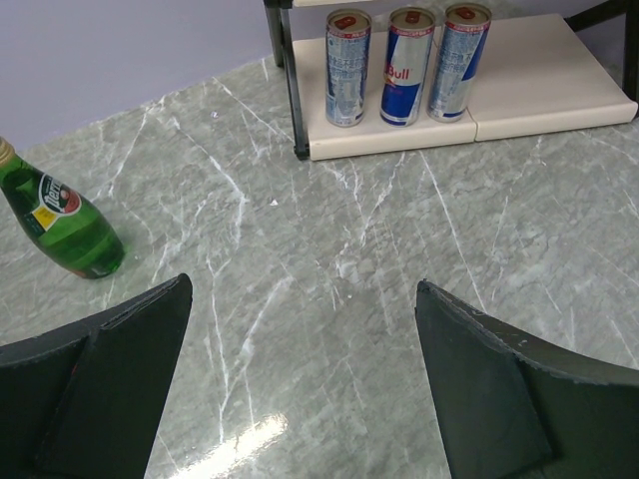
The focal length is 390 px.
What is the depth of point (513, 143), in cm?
54.3
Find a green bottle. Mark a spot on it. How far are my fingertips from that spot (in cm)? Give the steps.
Where the fingertips would meet: at (302, 288), depth ≈ 14.9 cm
Green bottle: at (62, 225), depth ≈ 37.3 cm
Ahead = object depth - fingertip depth = 37.3 - 14.9 = 22.4 cm
Right of the fingertips ≈ -24.0 cm
Down from the fingertips ≈ -3.4 cm
Total distance = √(ahead² + right² + down²) = √(22.4² + (-24.0)² + (-3.4)²) = 33.0 cm
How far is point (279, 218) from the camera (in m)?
0.490
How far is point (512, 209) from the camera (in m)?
0.485
